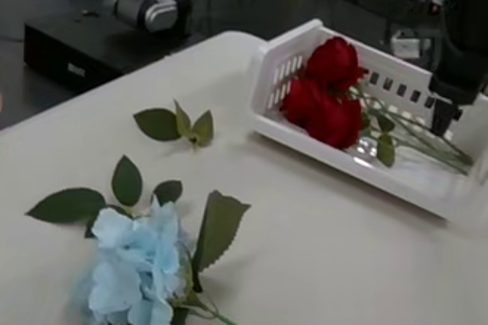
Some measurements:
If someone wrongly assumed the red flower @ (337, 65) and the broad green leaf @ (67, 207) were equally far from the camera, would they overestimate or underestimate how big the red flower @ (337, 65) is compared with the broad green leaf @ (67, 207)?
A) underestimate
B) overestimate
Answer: A)
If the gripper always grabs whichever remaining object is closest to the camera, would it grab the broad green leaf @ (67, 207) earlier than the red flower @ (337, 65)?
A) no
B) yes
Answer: B)
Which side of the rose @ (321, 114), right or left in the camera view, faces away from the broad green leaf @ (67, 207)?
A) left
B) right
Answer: B)
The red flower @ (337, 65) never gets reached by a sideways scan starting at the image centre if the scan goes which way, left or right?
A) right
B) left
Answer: B)
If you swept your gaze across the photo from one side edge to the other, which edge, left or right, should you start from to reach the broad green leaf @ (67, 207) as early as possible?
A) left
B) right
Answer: A)
